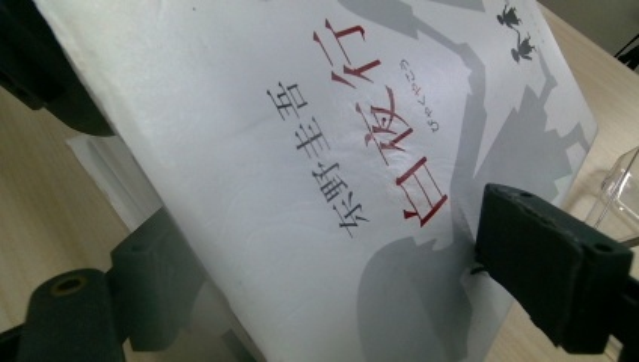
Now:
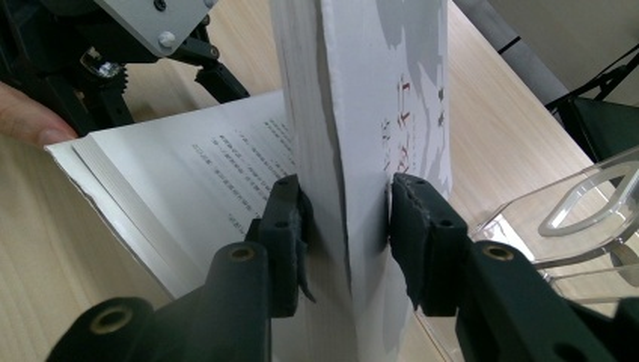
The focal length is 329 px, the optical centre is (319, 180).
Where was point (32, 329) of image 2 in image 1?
out of view
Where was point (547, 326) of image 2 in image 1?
on the gripper
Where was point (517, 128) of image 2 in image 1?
[595, 77]
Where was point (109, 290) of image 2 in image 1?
hidden
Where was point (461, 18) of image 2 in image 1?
out of view
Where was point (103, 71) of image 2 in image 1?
out of view
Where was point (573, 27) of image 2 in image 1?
[571, 22]
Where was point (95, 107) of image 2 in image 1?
out of view
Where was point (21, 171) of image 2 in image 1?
out of view
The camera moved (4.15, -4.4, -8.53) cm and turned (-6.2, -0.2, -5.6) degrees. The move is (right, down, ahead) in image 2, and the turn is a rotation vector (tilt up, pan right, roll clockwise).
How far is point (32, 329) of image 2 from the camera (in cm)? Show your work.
In image 1: out of view, so can't triangulate
Estimated depth ≈ 17.1 cm
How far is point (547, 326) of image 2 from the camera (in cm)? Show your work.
In image 1: it moves with the camera, so can't triangulate
Estimated depth ≈ 4.9 cm
